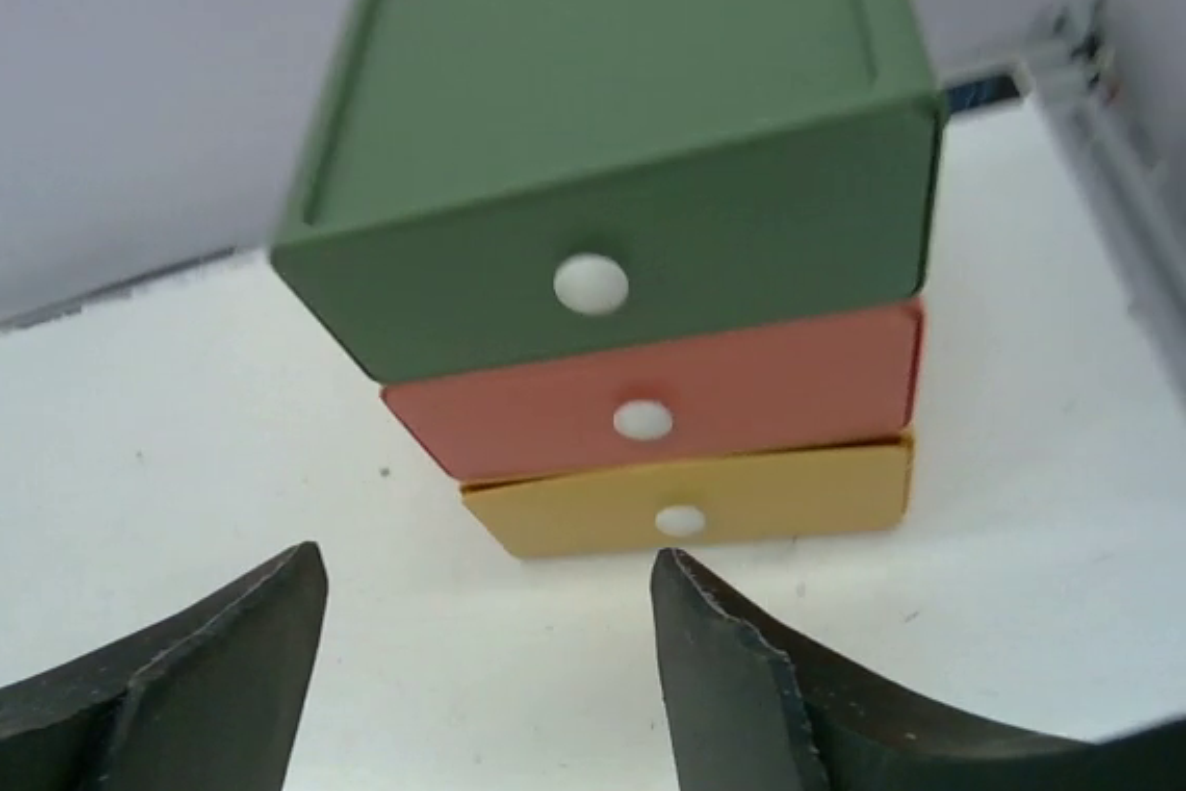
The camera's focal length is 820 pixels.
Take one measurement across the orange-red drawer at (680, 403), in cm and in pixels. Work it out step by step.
Actual span ≈ 17.8 cm
Edges: (425, 446), (916, 365)
Span in the image = sqrt((916 - 425)^2 + (446 - 365)^2) = 498 px
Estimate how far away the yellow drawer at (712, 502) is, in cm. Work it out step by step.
Actual span ≈ 18.0 cm
Edges: (488, 528), (908, 480)
Span in the image = sqrt((908 - 488)^2 + (528 - 480)^2) = 423 px
Distance = focal length * actual span / span in the image = 820 * 18.0 / 423 = 34.9 cm
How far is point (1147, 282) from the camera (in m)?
0.38
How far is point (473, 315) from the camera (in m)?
0.25
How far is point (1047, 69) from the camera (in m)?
0.47
